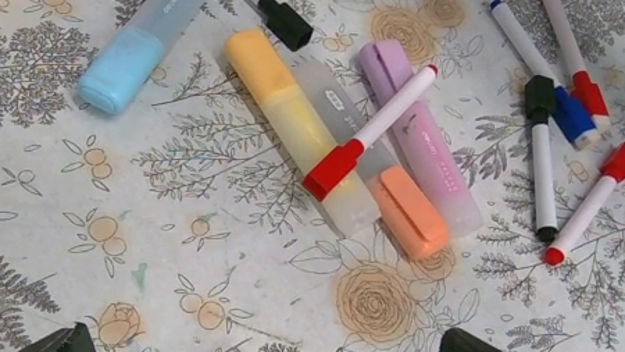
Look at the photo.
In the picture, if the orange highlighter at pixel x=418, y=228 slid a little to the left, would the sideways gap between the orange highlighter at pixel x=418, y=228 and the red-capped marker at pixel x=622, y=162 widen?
Yes.
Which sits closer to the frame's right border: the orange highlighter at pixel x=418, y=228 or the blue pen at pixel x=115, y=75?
The orange highlighter.
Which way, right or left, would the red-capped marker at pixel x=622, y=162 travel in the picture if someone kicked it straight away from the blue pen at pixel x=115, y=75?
Right.
